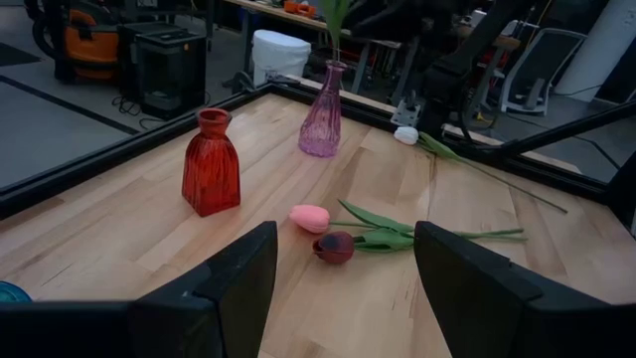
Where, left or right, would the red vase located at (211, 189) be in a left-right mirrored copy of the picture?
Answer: Right.
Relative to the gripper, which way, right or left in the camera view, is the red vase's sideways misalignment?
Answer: Left.
